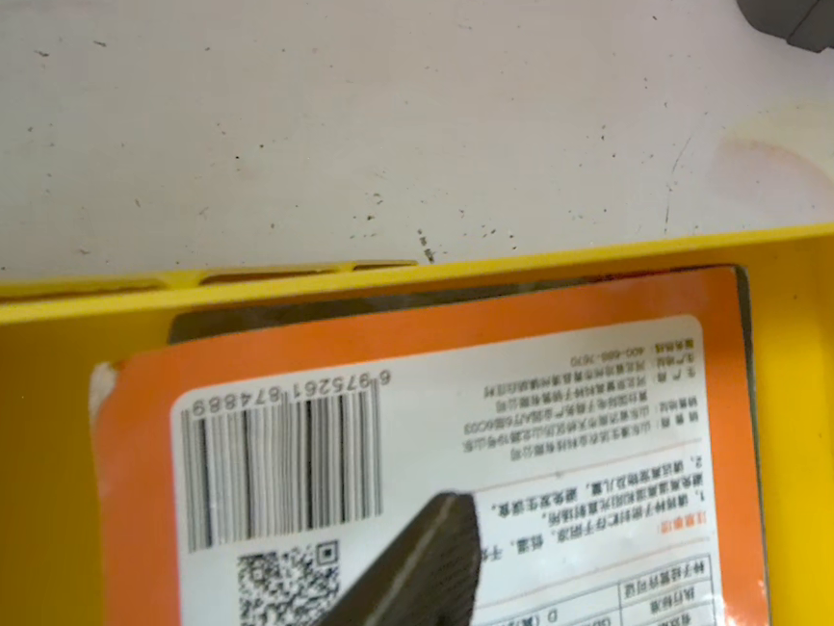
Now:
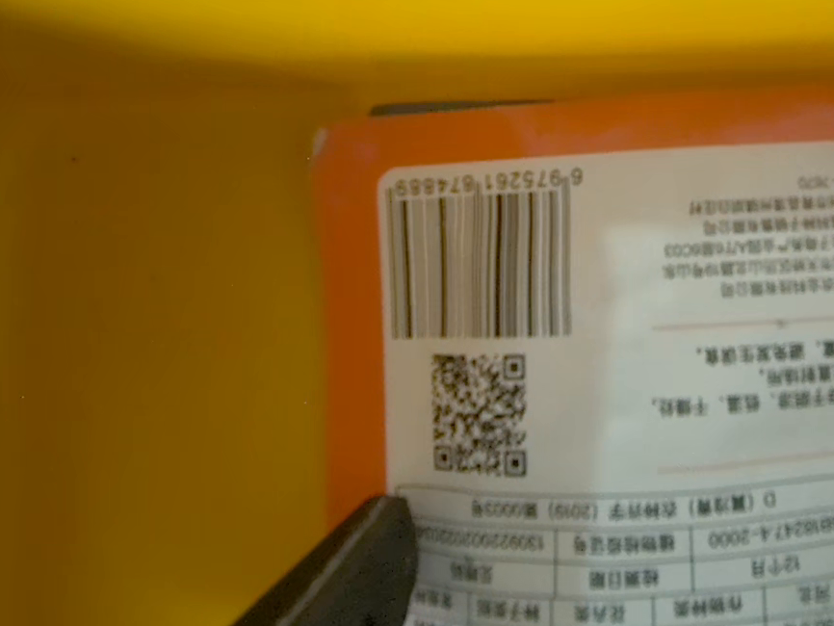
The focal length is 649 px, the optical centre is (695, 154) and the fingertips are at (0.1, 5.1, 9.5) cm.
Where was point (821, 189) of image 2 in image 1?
[589, 364]
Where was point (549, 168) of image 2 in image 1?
[358, 372]
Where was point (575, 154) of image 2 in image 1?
[382, 359]
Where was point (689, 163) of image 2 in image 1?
[482, 356]
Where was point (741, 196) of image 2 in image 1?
[525, 378]
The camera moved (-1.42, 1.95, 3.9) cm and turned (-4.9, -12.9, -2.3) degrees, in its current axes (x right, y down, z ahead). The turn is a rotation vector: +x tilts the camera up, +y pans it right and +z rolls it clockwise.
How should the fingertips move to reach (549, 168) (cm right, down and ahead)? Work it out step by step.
Match in image 1: (358, 372)
Lens distortion: small, but non-square pixels can throw off triangulation
Depth ≈ 9.6 cm
Right of the camera = (x - centre x) · depth / focal length = (549 - 695) · 9.6 / 649 = -2.2 cm
Down from the camera = (y - centre y) · depth / focal length = (168 - 154) · 9.6 / 649 = 0.2 cm
Offset = (right, down, depth) - fingertips = (-2.2, 0.2, 9.6) - (0.1, 5.1, 9.5) = (-2.3, -4.9, 0.1) cm
Would closing now pinch that exact spot? no
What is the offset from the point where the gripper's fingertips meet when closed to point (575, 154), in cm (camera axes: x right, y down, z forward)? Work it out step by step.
Match in image 1: (382, 359)
Lens distortion: small, but non-square pixels can throw off triangulation
Depth ≈ 9.6 cm
Right of the camera = (x - centre x) · depth / focal length = (575 - 695) · 9.6 / 649 = -1.8 cm
Down from the camera = (y - centre y) · depth / focal length = (154 - 154) · 9.6 / 649 = 0.0 cm
Offset = (right, down, depth) - fingertips = (-1.8, 0.0, 9.6) - (0.1, 5.1, 9.5) = (-1.9, -5.1, 0.1) cm
Would closing now pinch that exact spot? no
